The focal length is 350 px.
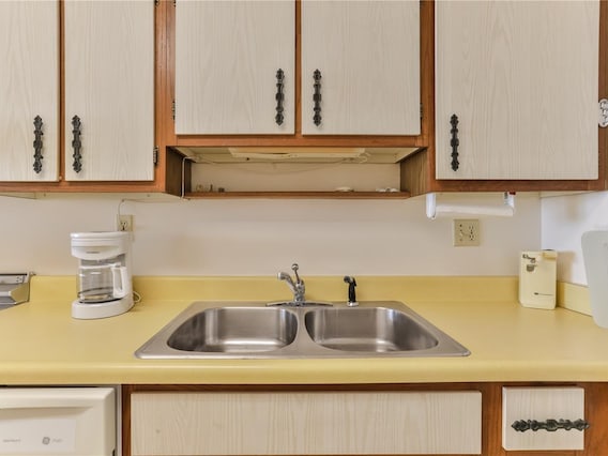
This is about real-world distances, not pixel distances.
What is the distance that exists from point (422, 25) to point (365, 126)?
0.37 m

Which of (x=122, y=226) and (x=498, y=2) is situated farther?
(x=122, y=226)

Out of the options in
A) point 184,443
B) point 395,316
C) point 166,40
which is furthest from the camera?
point 395,316

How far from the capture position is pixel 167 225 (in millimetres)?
1449

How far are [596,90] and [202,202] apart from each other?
4.68ft

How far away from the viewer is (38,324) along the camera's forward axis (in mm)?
1085

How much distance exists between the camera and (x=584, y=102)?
3.81ft

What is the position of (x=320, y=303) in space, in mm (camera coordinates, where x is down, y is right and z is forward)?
(295, 63, 1377)

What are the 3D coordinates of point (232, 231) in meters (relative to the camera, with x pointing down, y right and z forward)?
(0.02, -0.30, 1.46)

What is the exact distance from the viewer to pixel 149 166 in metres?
1.11

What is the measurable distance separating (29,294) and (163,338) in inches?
32.7

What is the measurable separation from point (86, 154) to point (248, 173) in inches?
23.1

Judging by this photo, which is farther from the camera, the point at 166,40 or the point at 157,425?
the point at 166,40

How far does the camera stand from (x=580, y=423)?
2.73ft

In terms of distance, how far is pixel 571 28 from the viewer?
1158mm

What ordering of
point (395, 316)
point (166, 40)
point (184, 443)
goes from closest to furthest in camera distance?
point (184, 443)
point (166, 40)
point (395, 316)

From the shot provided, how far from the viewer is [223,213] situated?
1.46m

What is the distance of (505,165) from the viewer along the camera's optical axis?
3.75 feet

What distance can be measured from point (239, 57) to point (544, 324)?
127cm

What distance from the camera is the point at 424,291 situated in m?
1.45

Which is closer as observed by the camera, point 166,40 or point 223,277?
point 166,40

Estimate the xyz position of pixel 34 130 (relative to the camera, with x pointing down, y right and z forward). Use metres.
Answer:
(-0.31, -0.86, 1.09)

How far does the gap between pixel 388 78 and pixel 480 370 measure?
0.86 m
